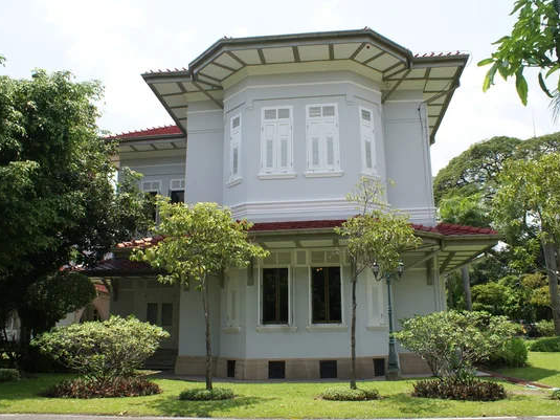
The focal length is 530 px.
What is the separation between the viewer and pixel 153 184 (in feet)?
72.0

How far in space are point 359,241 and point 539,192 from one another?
145 inches

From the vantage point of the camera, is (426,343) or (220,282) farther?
(220,282)

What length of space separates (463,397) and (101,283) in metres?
18.6

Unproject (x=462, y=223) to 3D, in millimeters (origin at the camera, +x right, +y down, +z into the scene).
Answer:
(10506, 784, 30342)

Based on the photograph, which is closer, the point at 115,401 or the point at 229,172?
the point at 115,401

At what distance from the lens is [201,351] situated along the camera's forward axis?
15797 millimetres

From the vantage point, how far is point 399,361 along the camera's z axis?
577 inches

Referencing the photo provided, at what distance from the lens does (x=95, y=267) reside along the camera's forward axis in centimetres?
1785

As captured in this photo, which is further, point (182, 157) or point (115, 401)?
point (182, 157)

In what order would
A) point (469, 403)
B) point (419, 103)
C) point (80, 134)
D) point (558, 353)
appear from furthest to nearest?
1. point (558, 353)
2. point (419, 103)
3. point (80, 134)
4. point (469, 403)

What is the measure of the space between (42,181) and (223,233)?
551 centimetres

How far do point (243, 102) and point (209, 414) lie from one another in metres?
9.61

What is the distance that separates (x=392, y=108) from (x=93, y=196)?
383 inches

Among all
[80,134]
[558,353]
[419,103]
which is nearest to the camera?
[80,134]

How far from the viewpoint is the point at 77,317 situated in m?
29.4

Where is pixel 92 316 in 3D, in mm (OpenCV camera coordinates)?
(-10919, 6226, 31218)

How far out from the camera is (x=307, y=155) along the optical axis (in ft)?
49.7

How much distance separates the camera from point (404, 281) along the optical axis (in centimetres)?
1576

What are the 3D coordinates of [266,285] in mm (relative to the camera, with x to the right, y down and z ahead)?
(-373, 2080, 14654)

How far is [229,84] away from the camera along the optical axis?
54.0 ft

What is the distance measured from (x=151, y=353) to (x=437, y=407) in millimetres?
5979

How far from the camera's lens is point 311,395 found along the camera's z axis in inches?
421
